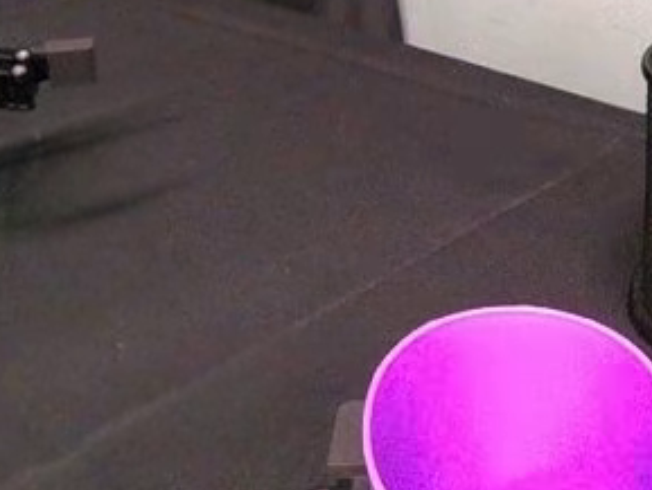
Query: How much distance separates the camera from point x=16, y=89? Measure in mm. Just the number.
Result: 369
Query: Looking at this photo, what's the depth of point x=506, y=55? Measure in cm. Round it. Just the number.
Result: 96
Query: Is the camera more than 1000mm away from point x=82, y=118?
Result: nope
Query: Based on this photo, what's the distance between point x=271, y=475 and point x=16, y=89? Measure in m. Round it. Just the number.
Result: 0.19
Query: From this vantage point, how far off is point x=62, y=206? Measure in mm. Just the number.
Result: 464
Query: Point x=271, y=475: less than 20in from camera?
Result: yep
